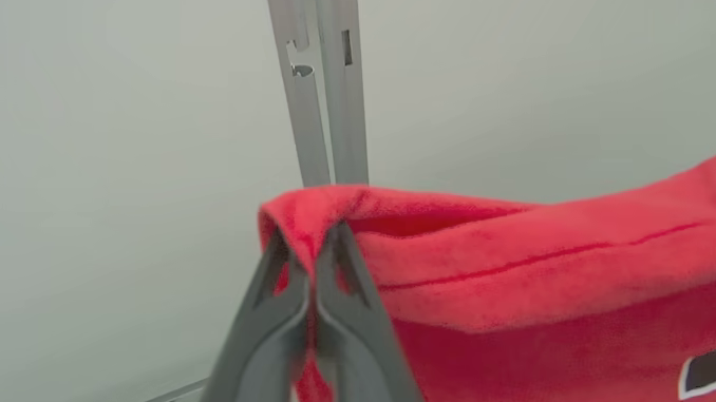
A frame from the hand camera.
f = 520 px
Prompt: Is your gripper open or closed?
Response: Closed, on the red fabric.

Prompt: Do you think the grey metal post located at (336, 52) or the point at (58, 344) is closer to the camera?
Response: the grey metal post located at (336, 52)

Prompt: What distance separates the point at (150, 107) from the camera? A rough figure will do.
Response: about 447 mm

Prompt: In this picture, how far from the camera is the point at (527, 80)? A rough figure will do.
Response: about 585 mm

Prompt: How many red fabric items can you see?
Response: One.

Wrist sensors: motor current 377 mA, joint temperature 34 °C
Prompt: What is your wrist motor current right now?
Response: 377 mA.

Prompt: How far off is the grey metal post located at (336, 52) from the point at (527, 80)? A rough figure will do.
Response: about 227 mm

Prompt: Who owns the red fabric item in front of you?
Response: Can't tell from the photo.

